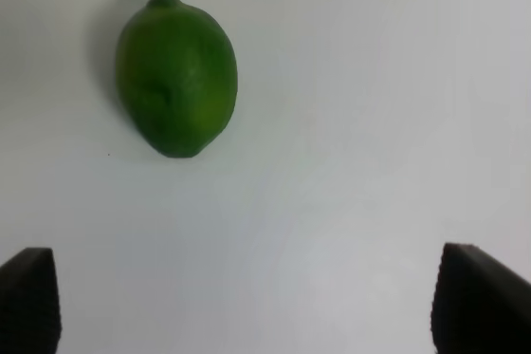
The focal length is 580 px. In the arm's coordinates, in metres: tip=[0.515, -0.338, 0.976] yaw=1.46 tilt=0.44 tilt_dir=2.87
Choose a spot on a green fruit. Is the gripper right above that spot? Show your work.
Green fruit: at (176, 65)
Spot straight below the gripper: (201, 204)
Offset right in the image ≈ -0.015 m
Offset up in the image ≈ 0.074 m
Image right, in the arm's axes = (cos(yaw), sin(yaw)) = (cos(1.46), sin(1.46)) = (0.111, 0.994)
Image up, in the arm's axes = (-sin(yaw), cos(yaw)) = (-0.994, 0.111)
Move = offset right · image right + offset up · image up = -0.015 · (0.111, 0.994) + 0.074 · (-0.994, 0.111) = (-0.075, -0.007) m
New position = tip + move = (0.515, -0.338) + (-0.075, -0.007) = (0.440, -0.345) m
Length of the move = √((-0.075)² + (-0.007)²) = 0.075 m
Lined up (within 0.02 m)? 0.075 ≥ 0.02, so no
